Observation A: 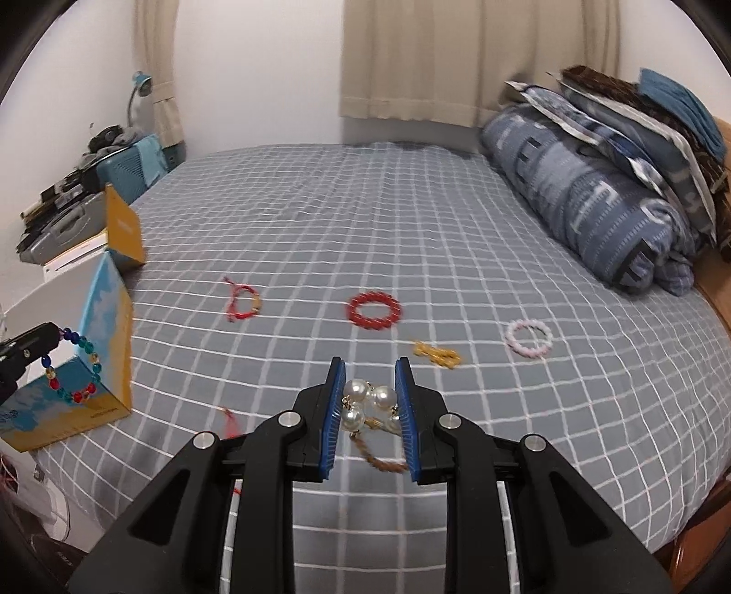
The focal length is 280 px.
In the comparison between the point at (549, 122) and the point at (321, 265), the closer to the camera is the point at (321, 265).
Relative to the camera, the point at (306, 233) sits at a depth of 0.58 m.
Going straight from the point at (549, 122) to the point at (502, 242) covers 0.50 m.
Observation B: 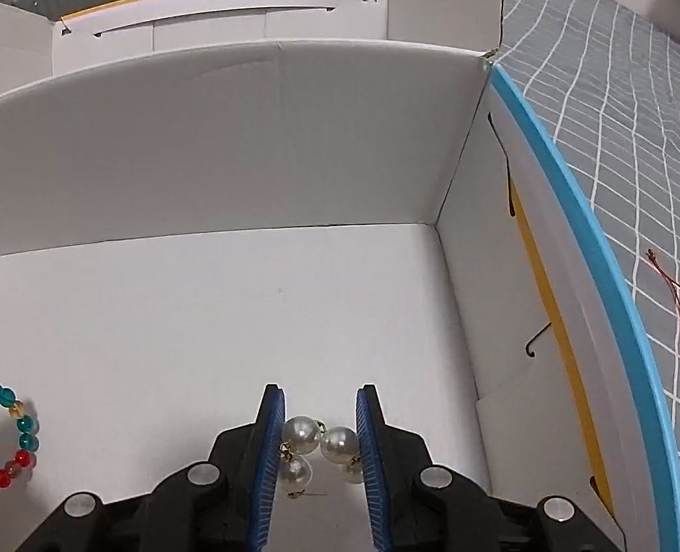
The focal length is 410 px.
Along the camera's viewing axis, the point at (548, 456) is 0.12 m out.
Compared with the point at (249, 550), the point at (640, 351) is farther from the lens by 0.03 m.
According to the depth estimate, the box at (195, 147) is 0.18 m from the camera.
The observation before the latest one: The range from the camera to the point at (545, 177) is 0.60 m.
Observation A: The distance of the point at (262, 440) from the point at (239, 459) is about 0.01 m.
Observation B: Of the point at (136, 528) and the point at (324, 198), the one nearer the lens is the point at (136, 528).
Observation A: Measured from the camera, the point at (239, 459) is 0.06 m away.
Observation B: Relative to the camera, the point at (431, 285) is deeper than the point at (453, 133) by 0.04 m.
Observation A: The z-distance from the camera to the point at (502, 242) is 0.58 m.
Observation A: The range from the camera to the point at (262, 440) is 0.06 m.
